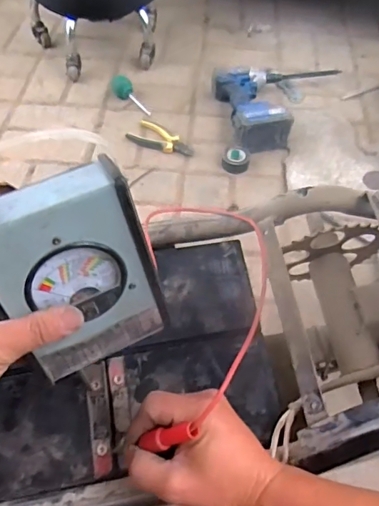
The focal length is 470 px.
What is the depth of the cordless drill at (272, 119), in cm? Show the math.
Edge pixels: (214, 73), (338, 74)
True size across the view ≈ 27.5 cm
Size in pixels = √((338 - 214)² + (74 - 73)²) = 124 px
Depth = focal length · true size / size in pixels = 470 · 27.5 / 124 = 104.2 cm
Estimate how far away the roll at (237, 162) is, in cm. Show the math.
Edge pixels: (221, 160), (250, 160)
True size across the view ≈ 5.7 cm
Size in pixels = 250 - 221 = 29 px
Depth = focal length · true size / size in pixels = 470 · 5.7 / 29 = 92.4 cm
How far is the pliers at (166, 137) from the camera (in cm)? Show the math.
Edge pixels: (125, 134), (193, 152)
True size across the view ≈ 14.7 cm
Size in pixels = √((193 - 125)² + (152 - 134)²) = 70 px
Depth = focal length · true size / size in pixels = 470 · 14.7 / 70 = 98.7 cm
